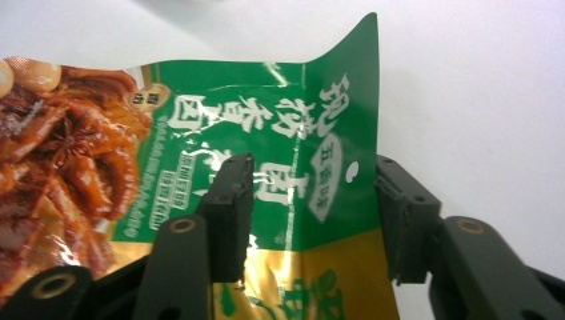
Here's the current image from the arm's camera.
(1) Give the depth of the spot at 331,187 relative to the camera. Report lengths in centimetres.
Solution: 12.7 cm
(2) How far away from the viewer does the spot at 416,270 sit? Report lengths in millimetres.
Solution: 76 mm
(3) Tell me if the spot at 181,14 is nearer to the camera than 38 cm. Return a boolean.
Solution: True
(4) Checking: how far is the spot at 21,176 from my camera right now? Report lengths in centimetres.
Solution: 13.8 cm
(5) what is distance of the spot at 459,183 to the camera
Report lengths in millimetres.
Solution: 145 mm
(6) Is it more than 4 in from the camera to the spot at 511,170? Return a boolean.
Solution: True
